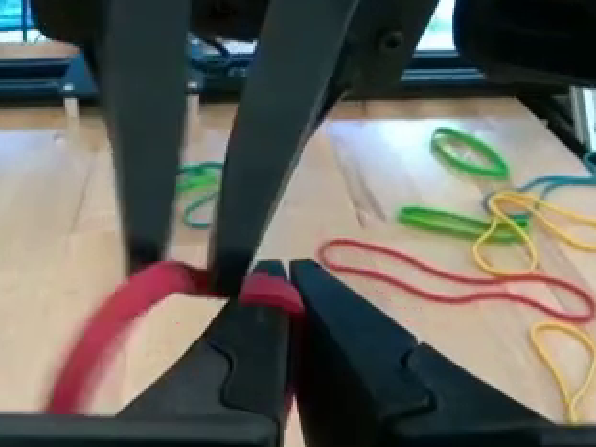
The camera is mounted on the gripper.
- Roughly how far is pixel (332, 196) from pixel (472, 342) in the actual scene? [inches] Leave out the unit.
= 5.8
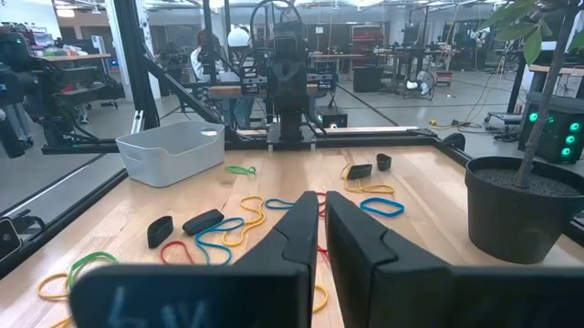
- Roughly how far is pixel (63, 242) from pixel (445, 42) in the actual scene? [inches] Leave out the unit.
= 210.0
